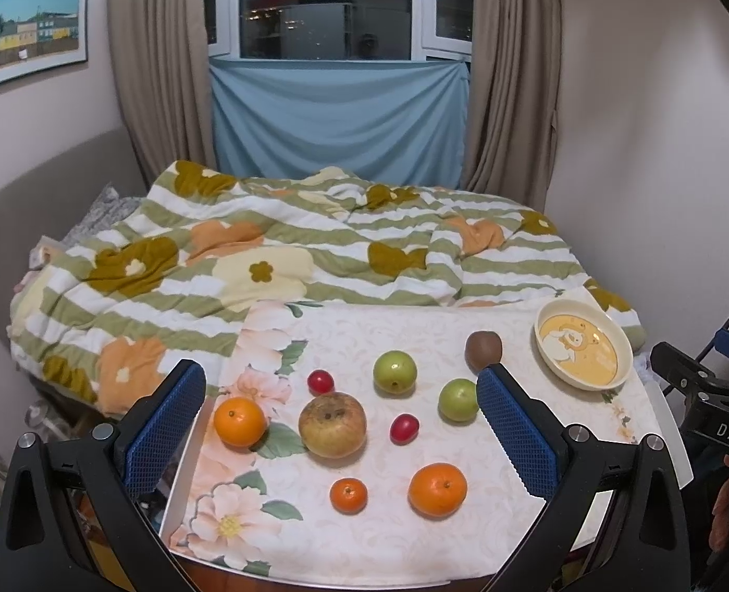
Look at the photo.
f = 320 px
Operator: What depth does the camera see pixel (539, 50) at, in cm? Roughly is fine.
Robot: about 99 cm
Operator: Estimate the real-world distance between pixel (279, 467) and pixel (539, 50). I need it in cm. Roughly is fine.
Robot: about 172 cm
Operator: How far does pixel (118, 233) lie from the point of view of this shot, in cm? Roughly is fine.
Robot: about 83 cm
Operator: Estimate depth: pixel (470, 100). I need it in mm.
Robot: about 1234 mm
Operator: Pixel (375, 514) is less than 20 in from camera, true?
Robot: yep
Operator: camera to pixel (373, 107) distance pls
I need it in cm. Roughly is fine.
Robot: about 137 cm
